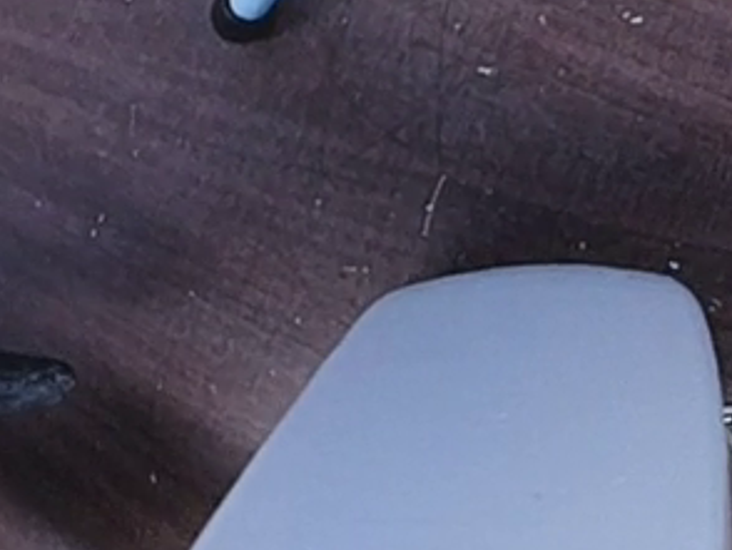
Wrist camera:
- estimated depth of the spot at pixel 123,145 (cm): 28.0
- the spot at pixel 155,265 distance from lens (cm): 27.2
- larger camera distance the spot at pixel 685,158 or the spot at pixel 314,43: spot at pixel 314,43
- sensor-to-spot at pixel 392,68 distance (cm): 25.6
